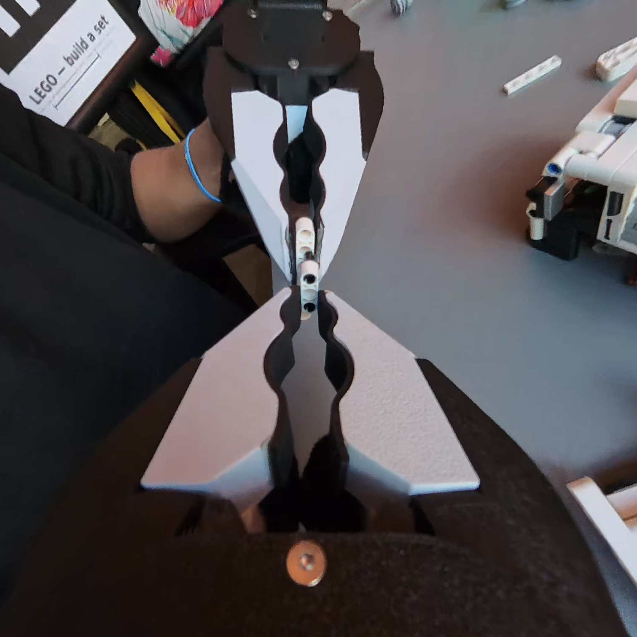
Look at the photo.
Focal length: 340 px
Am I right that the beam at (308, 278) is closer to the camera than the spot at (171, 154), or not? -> Yep.
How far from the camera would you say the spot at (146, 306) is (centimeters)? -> About 27.7 cm.
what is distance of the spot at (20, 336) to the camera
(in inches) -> About 8.0 in.
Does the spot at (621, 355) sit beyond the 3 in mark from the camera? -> Yep.
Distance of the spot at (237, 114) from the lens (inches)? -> About 6.6 in.
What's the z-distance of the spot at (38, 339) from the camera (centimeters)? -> About 21.1 cm.
